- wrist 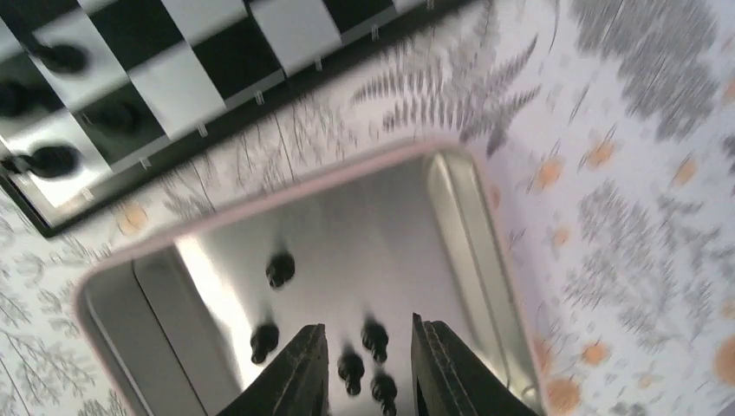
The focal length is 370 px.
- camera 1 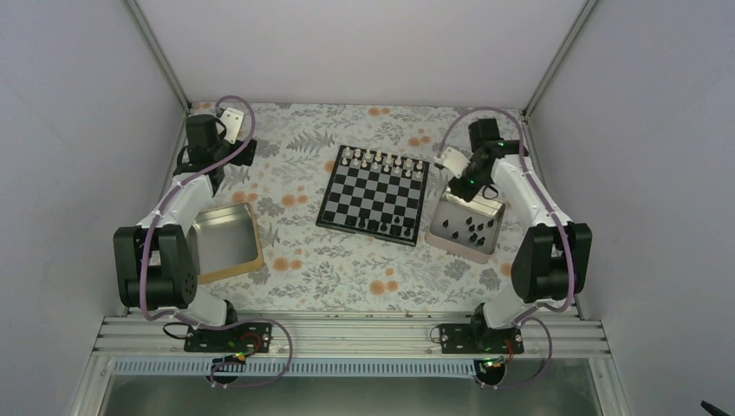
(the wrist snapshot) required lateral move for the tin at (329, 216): left
